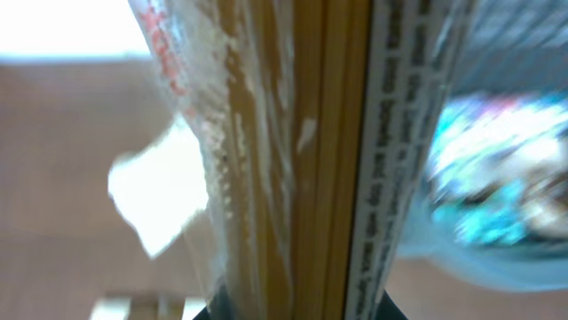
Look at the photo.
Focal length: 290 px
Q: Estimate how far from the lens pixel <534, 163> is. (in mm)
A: 397
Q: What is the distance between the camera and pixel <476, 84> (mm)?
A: 463
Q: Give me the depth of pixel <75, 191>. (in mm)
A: 463
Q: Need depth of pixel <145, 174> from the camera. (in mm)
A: 467
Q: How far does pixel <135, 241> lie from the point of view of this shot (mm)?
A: 431
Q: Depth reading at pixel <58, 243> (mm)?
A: 430
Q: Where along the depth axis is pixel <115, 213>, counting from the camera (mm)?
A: 448
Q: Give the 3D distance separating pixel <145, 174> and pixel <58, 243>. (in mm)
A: 159
